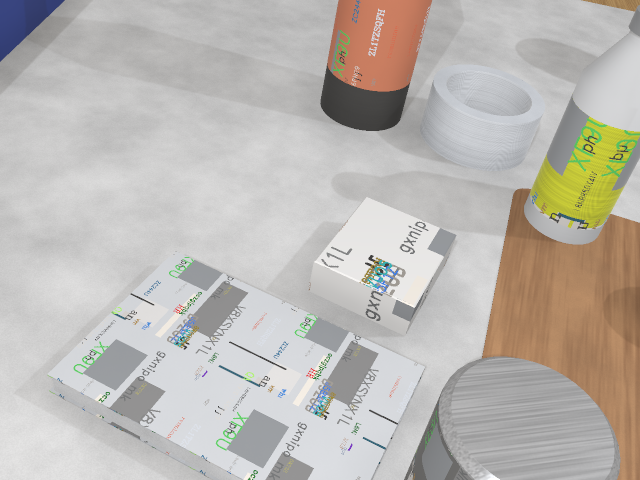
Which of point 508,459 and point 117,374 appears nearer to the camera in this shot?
point 508,459

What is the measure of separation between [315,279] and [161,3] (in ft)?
1.443

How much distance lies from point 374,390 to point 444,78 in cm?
33.2

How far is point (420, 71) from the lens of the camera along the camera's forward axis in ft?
2.473

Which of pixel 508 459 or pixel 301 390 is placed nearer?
pixel 508 459

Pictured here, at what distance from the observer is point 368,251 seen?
48.5 centimetres

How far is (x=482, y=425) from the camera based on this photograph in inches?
11.34

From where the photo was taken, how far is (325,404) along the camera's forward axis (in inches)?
15.83

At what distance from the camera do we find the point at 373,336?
18.35 inches

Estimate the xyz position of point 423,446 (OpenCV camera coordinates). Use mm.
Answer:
(44, 87, 311)

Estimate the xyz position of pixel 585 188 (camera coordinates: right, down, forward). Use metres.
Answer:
(0.194, -0.038, 0.537)

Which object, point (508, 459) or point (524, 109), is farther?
point (524, 109)

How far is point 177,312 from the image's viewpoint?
43.5 centimetres

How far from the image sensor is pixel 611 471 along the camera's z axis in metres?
0.282

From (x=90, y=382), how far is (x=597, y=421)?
0.823ft

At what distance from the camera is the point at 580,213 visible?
1.809ft

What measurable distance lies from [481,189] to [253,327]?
10.34 inches
